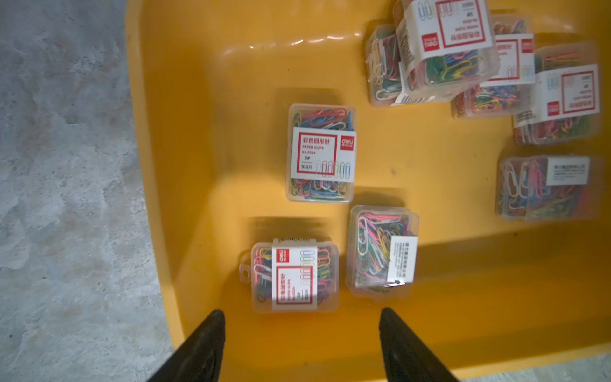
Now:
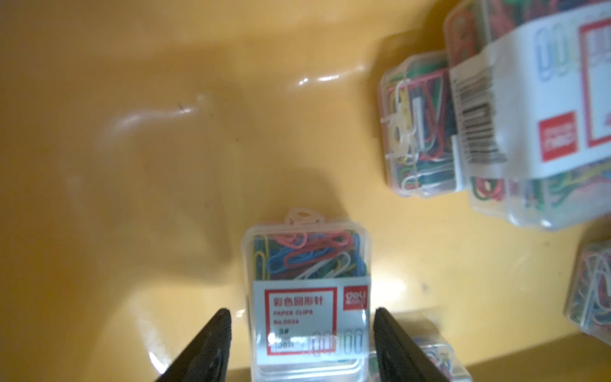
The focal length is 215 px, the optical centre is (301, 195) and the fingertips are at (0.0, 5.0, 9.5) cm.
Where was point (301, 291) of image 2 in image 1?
[318, 135]
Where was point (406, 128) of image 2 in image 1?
[376, 61]
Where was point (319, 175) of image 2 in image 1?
[332, 92]
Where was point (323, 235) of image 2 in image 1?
[332, 109]
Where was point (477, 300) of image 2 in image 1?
[429, 188]
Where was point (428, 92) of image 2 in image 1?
[388, 44]
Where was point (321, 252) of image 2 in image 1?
[330, 118]
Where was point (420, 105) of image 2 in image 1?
[384, 50]
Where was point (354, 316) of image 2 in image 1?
[345, 154]
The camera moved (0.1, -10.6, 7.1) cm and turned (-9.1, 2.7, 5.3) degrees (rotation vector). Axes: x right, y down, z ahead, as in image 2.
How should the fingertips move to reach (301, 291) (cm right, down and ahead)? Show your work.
Same point in image 1: (318, 135)
Lens distortion: small
With the camera's turn undone = (318, 135) rotated by (9.1, -2.7, -5.3) degrees = (301, 95)
Parallax in y = 95 - 291 = -196 px
Pixels from centre = 95 - 195 = -100 px
Depth = (focal length × move down - pixels from centre × move ahead) / parallax = (215 × (-10.6) - (-100) × 7.1) / (-196) = (-2279 - (-710)) / (-196) = -1569 / (-196) = 8.0 cm
Right of the camera ≈ 0.0 cm
Down from the camera ≈ 3.4 cm
Offset = (right, down, depth) - fingertips = (0.0, 3.4, 8.0) - (0.0, 5.0, 9.5) = (0.0, -1.6, -1.5) cm
Between the fingers? no
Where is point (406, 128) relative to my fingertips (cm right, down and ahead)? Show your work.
Same point in image 1: (376, 61)
Lens distortion: small, but non-square pixels can throw off triangulation
Depth ≈ 8.3 cm
Right of the camera ≈ 4.0 cm
Down from the camera ≈ -2.4 cm
Offset = (right, down, depth) - fingertips = (4.0, -2.4, 8.3) - (0.0, 5.0, 9.5) = (4.0, -7.4, -1.2) cm
Between the fingers? no
